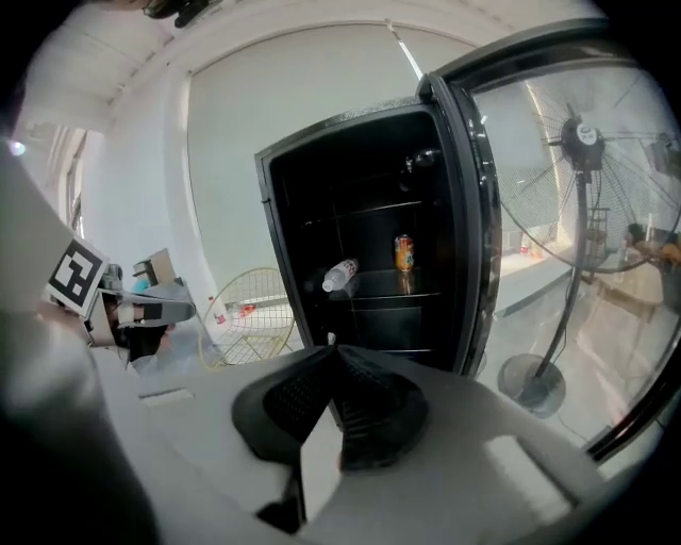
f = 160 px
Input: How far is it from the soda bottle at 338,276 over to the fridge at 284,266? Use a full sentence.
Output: Measured in 3D, the distance from the soda bottle at 338,276 to the fridge at 284,266 is 16.7 cm.
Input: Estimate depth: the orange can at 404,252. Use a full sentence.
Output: In this image, the depth of the orange can at 404,252 is roughly 48.6 cm.
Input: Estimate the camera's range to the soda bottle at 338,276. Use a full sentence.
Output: The depth of the soda bottle at 338,276 is 45.5 cm.
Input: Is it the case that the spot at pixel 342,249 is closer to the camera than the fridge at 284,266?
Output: no
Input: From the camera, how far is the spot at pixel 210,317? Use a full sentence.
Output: From the viewpoint of this photo, the spot at pixel 210,317 is 88.7 cm away.
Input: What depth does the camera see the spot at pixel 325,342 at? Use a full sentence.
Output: Along the camera's viewing axis, the spot at pixel 325,342 is 43.8 cm out.
